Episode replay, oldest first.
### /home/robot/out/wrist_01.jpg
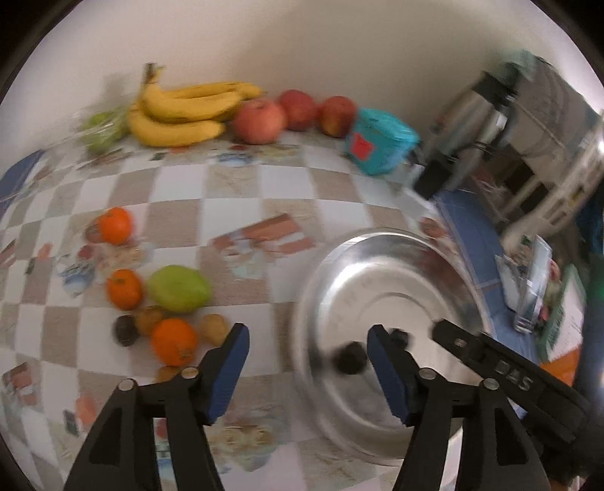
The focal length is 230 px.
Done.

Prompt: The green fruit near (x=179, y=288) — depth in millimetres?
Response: 158

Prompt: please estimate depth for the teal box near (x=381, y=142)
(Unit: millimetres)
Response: 279

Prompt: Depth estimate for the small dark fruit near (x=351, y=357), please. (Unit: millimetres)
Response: 180

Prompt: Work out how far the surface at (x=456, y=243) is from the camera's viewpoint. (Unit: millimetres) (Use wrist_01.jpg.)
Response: 317

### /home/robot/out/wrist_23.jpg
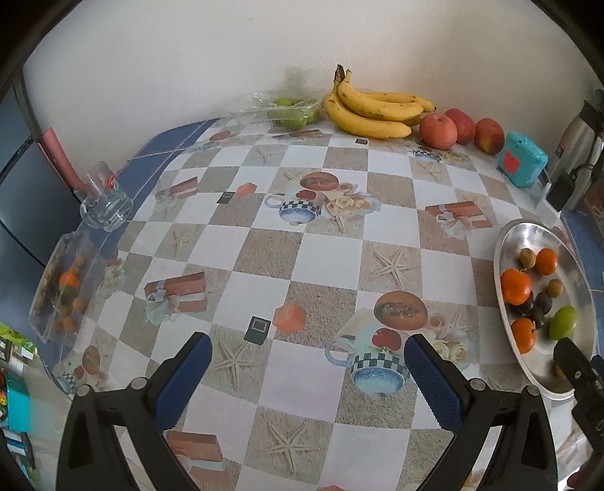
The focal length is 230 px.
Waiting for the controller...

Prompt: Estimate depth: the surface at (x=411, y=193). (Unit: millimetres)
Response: 281

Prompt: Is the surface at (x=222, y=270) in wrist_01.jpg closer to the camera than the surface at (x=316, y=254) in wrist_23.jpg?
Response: Yes.

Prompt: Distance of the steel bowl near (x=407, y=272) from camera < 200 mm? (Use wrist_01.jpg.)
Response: No.

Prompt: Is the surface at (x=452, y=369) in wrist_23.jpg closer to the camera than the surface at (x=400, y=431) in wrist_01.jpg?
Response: Yes.

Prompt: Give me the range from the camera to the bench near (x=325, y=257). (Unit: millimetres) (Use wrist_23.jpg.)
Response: 243

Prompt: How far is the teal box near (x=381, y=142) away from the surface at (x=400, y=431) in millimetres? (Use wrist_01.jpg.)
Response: 350

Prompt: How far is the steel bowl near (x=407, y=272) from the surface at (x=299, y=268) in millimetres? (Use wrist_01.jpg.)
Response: 130

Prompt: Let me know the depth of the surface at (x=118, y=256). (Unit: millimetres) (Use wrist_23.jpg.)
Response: 284

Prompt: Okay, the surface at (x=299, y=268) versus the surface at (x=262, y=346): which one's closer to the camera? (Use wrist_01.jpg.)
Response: surface at (x=262, y=346)

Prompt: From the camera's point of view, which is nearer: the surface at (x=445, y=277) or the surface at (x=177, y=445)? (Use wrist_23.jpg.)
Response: surface at (x=177, y=445)

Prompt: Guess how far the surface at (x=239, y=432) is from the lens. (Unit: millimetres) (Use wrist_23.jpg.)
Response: 158

